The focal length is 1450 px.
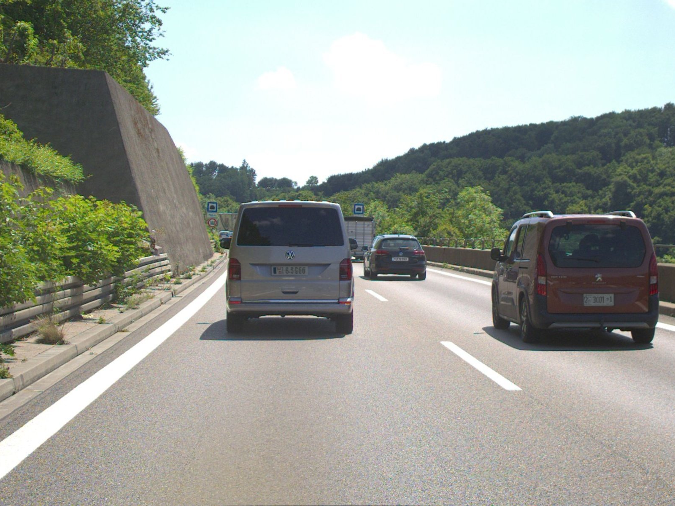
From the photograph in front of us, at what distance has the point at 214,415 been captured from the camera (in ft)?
39.6

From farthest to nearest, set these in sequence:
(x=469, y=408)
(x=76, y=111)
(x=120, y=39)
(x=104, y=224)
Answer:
1. (x=120, y=39)
2. (x=76, y=111)
3. (x=104, y=224)
4. (x=469, y=408)

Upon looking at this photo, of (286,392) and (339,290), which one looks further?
(339,290)

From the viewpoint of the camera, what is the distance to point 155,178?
4209 cm

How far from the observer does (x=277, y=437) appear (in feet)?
35.0

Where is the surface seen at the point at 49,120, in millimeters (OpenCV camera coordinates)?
(-7771, -3559, 38975)

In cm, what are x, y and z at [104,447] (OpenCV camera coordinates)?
(-163, 136, 1013)

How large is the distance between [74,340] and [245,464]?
27.3 feet

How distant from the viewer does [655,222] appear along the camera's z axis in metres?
19.0

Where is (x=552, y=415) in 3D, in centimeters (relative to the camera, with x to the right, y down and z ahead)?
(182, 136, 1223)

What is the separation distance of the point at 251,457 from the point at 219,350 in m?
8.59

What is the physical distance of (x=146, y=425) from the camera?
11.3m

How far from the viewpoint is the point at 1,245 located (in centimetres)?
1564

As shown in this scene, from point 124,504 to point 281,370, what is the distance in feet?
25.5

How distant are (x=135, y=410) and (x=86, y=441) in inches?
69.8

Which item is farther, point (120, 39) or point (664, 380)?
point (120, 39)

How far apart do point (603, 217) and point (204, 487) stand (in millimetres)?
11555

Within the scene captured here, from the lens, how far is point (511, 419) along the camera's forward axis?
39.0ft

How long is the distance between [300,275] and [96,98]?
21.1 m

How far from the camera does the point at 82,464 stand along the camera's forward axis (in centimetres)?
917

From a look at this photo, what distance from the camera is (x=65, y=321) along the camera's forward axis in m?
19.7

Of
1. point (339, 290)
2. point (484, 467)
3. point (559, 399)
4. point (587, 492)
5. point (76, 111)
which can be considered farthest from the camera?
point (76, 111)

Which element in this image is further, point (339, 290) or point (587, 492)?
point (339, 290)
